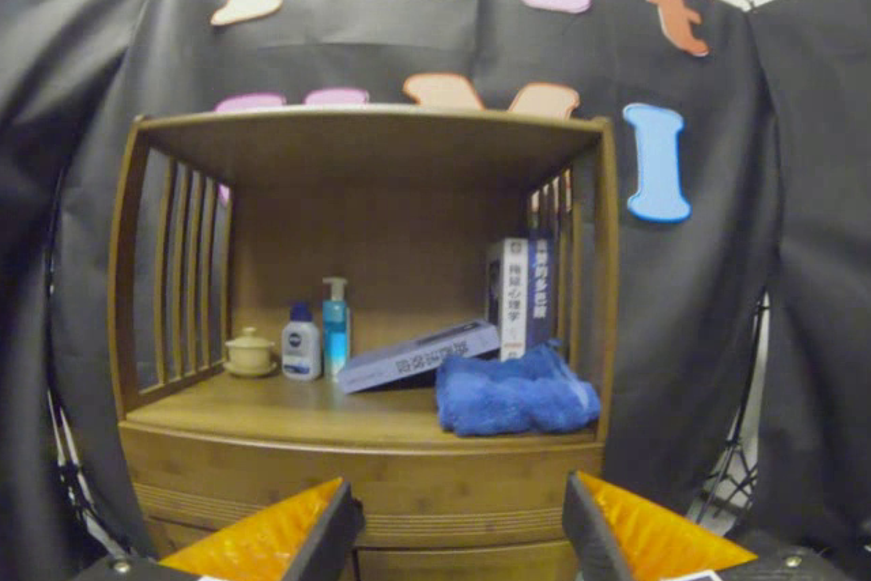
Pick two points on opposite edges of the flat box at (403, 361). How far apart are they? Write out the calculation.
True span ≈ 23.8 cm
Opposite edges: (343, 379), (498, 333)
Apparent span = √((498 − 343)² + (379 − 333)²) = 162 px
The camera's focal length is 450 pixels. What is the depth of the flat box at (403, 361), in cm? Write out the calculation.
Depth = focal length × true span ÷ apparent span = 450 × 23.8 ÷ 162 = 66.1 cm
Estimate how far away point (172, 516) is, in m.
0.396
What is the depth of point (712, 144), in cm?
91.6
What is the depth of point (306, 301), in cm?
76.8
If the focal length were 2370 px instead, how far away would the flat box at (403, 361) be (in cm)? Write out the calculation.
Depth = focal length × true span ÷ apparent span = 2370 × 23.8 ÷ 162 = 348.2 cm
